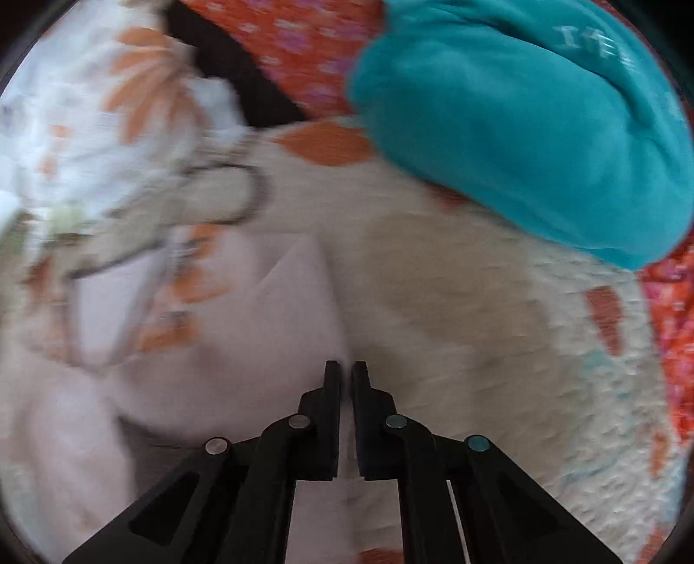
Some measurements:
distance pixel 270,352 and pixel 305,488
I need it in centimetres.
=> Just about 6.9 centimetres.
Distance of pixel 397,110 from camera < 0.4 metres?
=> yes
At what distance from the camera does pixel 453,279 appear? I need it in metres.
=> The camera is 0.144 metres from pixel 453,279.
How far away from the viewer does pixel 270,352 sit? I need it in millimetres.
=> Somewhere near 126 millimetres.
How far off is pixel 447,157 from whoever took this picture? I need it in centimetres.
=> Maybe 14.9 centimetres.
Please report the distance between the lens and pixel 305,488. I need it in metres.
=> About 0.100 metres from the camera.
